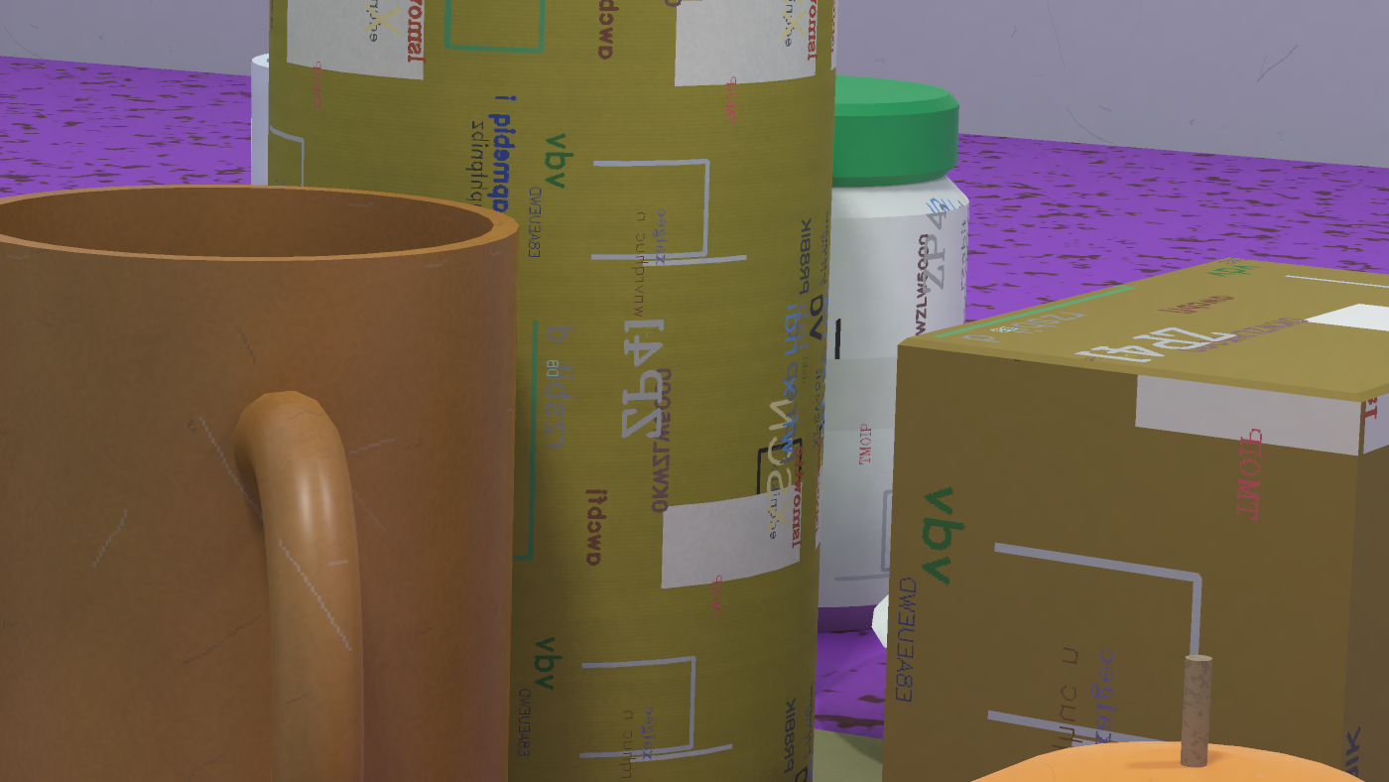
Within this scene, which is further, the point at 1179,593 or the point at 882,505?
the point at 882,505

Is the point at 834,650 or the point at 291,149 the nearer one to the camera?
the point at 291,149

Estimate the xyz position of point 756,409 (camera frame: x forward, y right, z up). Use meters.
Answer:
(0.543, 0.008, -0.002)

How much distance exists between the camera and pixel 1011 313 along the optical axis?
50.6 cm

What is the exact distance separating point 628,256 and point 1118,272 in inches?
28.20

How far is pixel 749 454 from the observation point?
1.783 feet

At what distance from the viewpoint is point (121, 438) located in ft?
1.54

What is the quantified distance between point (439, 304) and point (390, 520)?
2.5cm

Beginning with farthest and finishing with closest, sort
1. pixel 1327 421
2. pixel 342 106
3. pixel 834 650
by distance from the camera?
pixel 834 650 → pixel 342 106 → pixel 1327 421

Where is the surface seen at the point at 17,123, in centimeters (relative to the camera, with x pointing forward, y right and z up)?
(153.4, -25.0, 9.9)

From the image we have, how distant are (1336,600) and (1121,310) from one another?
0.06 metres

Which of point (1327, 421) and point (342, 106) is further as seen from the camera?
point (342, 106)

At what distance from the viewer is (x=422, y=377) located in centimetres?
47.7

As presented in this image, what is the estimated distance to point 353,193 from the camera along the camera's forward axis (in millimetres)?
525

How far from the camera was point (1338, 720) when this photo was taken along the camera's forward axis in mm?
461

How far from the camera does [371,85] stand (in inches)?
20.88

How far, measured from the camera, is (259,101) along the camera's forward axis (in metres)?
0.85

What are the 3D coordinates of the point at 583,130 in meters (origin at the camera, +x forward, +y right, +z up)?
(0.525, -0.014, 0.033)

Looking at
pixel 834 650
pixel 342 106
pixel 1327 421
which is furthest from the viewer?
pixel 834 650

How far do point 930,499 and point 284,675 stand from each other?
0.09 metres

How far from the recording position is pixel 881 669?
737mm

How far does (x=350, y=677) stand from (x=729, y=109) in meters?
0.12

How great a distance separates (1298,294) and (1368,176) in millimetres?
976
